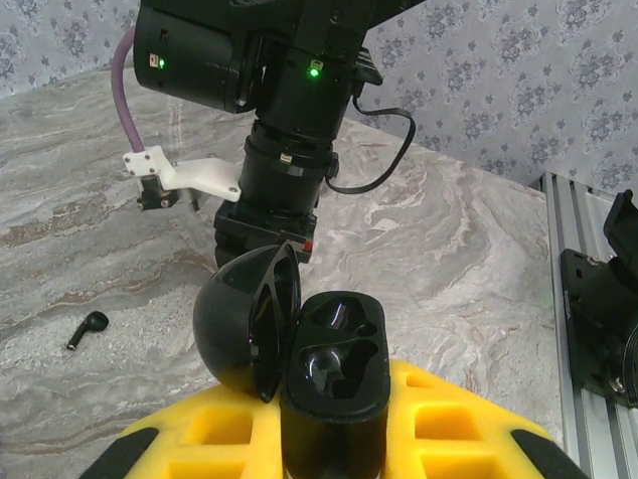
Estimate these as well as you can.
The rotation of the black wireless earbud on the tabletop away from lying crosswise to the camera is 54 deg.
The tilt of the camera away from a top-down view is 48 deg.
